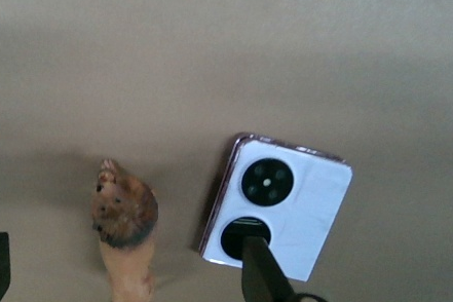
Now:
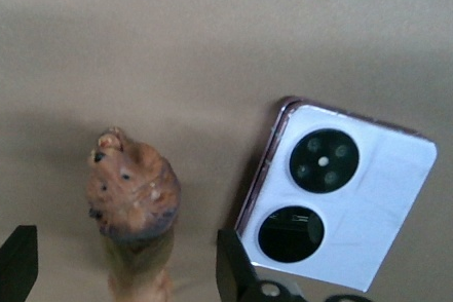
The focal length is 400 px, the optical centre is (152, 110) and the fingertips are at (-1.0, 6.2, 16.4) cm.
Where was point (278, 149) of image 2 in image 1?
[233, 173]
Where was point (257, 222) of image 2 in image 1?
[219, 229]
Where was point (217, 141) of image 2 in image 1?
[188, 167]
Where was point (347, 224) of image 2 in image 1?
[288, 229]
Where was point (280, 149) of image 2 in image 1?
[235, 173]
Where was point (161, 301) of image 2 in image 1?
[146, 291]
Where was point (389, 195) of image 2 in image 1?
[319, 207]
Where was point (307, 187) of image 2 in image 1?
[256, 202]
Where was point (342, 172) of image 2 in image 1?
[281, 190]
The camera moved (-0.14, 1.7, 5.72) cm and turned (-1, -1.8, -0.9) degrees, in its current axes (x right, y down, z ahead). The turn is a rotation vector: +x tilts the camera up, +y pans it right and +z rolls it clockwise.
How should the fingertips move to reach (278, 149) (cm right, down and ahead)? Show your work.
Same point in image 1: (233, 173)
Lens distortion: small
Without the rotation = (233, 173) rotated by (1, 1.8, 0.9) degrees = (245, 168)
Parallax in x = 245 − 278 = -33 px
Pixels from centre = 245 − 152 = 93 px
Depth = (focal length × move right − pixels from centre × move ahead) / parallax = (400 × (-0.14) − 93 × 5.72) / (-33) = (-56 − 531.96) / (-33) = -587.96 / (-33) = 17.8 cm
Right of the camera = (x − centre x) × depth / focal length = (278 − 152) × 17.8 / 400 = 5.6 cm
Down from the camera = (y − centre y) × depth / focal length = (149 − 110) × 17.8 / 400 = 1.7 cm
Offset = (right, down, depth) − fingertips = (5.6, 1.7, 17.8) − (-1.0, 6.2, 16.4) = (6.6, -4.5, 1.4) cm
If I closed now, would that point be between the fingertips? no
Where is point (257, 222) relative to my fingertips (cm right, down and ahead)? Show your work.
Same point in image 1: (219, 229)
Lens distortion: small
Without the rotation = (219, 229) rotated by (1, 1.8, 0.9) degrees = (230, 223)
Parallax in x = 230 − 257 = -27 px
Pixels from centre = 230 − 152 = 78 px
Depth = (focal length × move right − pixels from centre × move ahead) / parallax = (400 × (-0.14) − 78 × 5.72) / (-27) = (-56 − 446.16) / (-27) = -502.16 / (-27) = 18.6 cm
Right of the camera = (x − centre x) × depth / focal length = (257 − 152) × 18.6 / 400 = 4.9 cm
Down from the camera = (y − centre y) × depth / focal length = (222 − 110) × 18.6 / 400 = 5.2 cm
Offset = (right, down, depth) − fingertips = (4.9, 5.2, 18.6) − (-1.0, 6.2, 16.4) = (5.9, -1.0, 2.2) cm
If I closed now, would that point be between the fingertips? no
